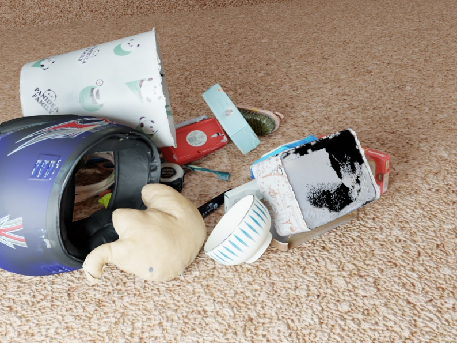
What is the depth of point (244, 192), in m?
0.951
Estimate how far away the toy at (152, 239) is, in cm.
80.1
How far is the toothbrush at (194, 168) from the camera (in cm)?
111.9
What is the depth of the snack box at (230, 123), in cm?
120.4
